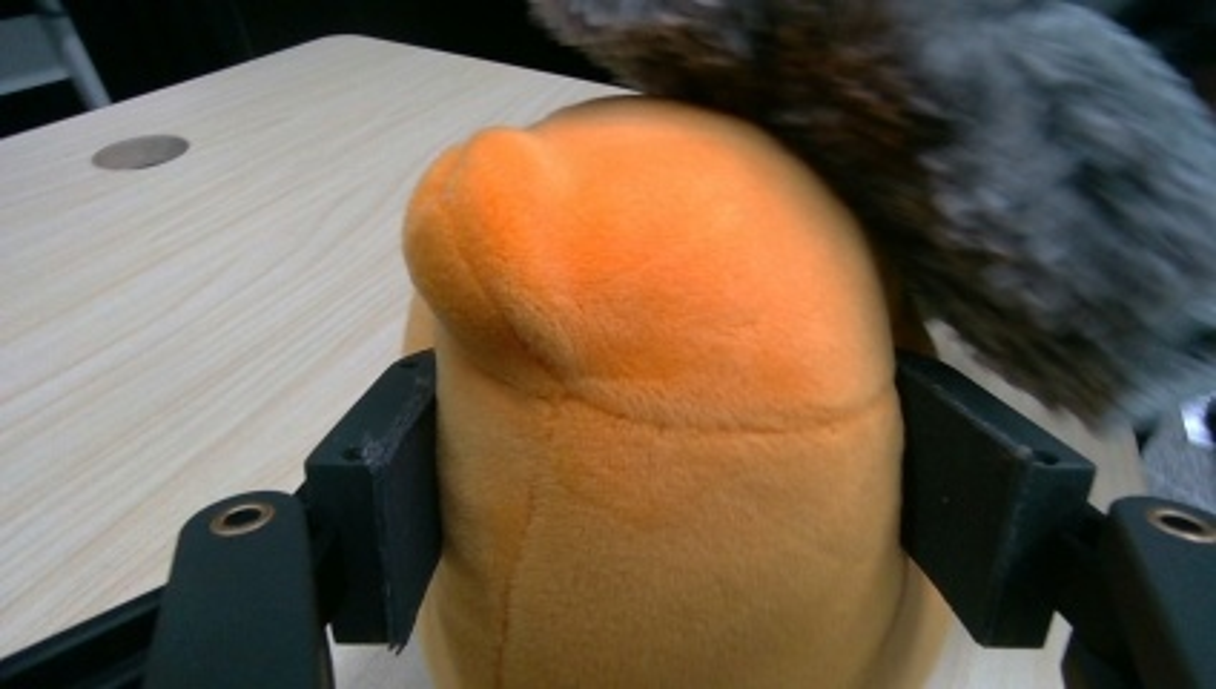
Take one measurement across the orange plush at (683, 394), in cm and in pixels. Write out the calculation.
Real span ≈ 5.8 cm
Edges: (440, 404), (893, 386)
Apparent span = √((893 - 440)² + (404 - 386)²) = 453 px
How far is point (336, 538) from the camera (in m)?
0.07
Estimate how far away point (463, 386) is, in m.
0.07
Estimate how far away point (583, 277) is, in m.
0.07
